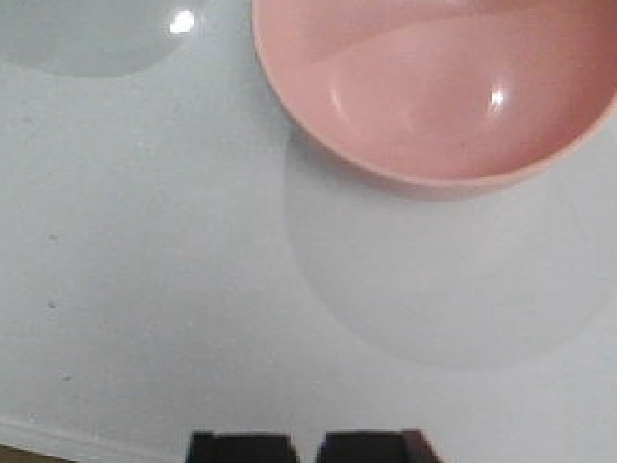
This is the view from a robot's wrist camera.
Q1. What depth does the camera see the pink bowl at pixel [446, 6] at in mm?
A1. The pink bowl at pixel [446, 6] sits about 374 millimetres away.

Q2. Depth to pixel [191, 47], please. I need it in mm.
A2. Approximately 386 millimetres.

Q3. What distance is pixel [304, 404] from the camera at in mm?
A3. The depth is 335 millimetres.

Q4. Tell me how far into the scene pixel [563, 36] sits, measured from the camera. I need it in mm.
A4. I'd estimate 359 millimetres.

